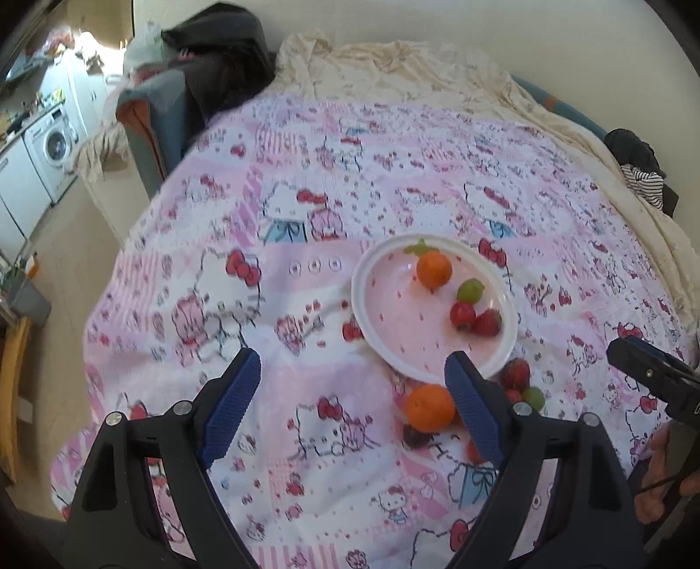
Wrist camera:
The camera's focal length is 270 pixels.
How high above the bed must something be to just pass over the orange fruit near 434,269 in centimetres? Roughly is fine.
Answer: 2 cm
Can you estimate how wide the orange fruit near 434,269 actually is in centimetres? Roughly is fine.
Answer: 4 cm
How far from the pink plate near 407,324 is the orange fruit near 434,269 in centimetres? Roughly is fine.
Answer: 7 cm
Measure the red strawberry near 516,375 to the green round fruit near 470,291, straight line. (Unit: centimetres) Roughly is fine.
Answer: 11 cm
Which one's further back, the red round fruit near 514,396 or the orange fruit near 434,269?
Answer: the orange fruit
